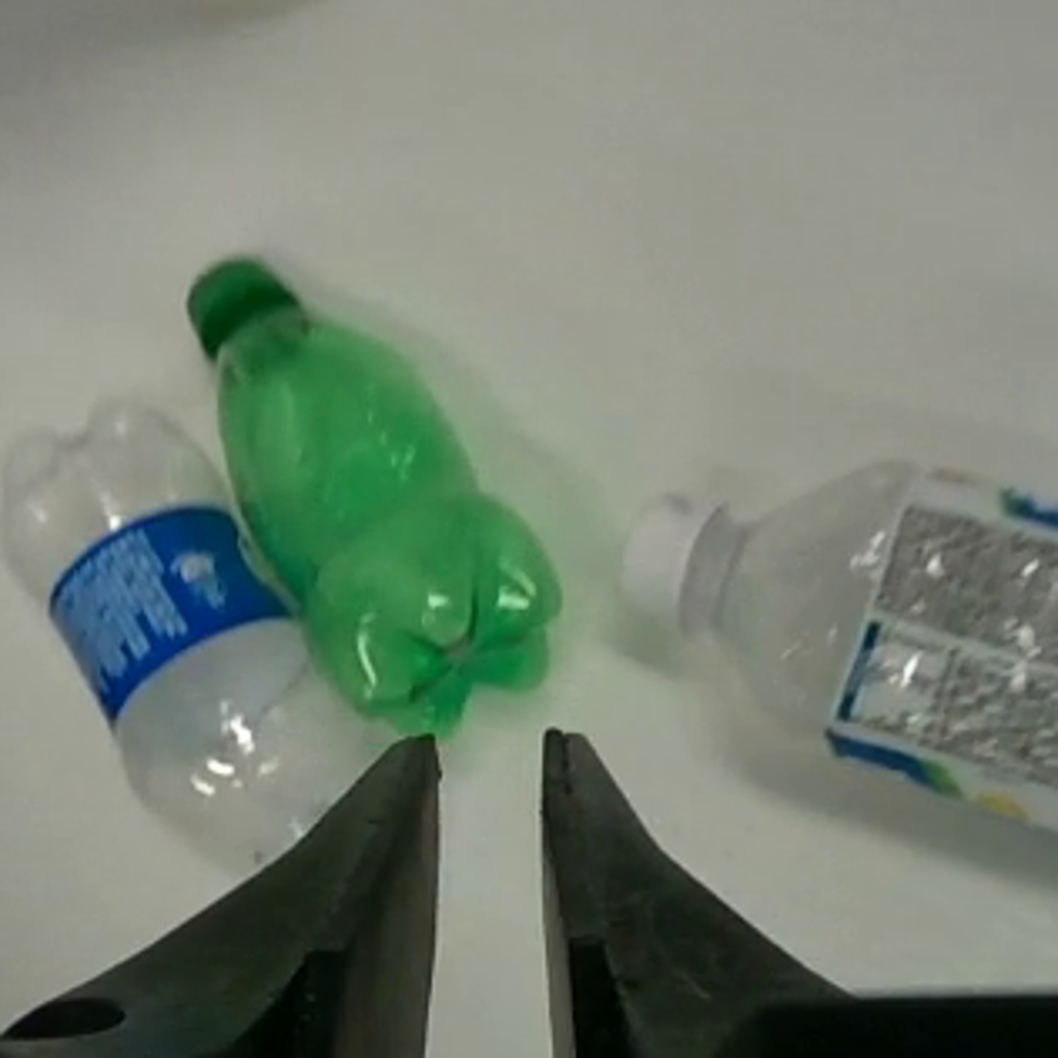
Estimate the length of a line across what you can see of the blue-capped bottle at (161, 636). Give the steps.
Physical span: about 5.0 cm
Edge pixels: (89, 681), (260, 577)
Apparent span = sqrt((260 - 89)^2 + (681 - 577)^2) = 200 px
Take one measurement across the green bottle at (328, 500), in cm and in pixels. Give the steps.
Physical span: about 5.7 cm
Edge pixels: (255, 540), (452, 434)
Apparent span = sqrt((452 - 255)^2 + (540 - 434)^2) = 224 px
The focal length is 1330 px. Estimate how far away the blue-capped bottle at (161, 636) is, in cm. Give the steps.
Distance = focal length * physical span / apparent span = 1330 * 5.0 / 200 = 33.2 cm
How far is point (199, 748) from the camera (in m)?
0.33
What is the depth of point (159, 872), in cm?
38.2
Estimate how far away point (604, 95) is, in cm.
37.8
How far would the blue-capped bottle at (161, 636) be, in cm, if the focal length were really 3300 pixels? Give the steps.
Distance = focal length * physical span / apparent span = 3300 * 5.0 / 200 = 82.5 cm
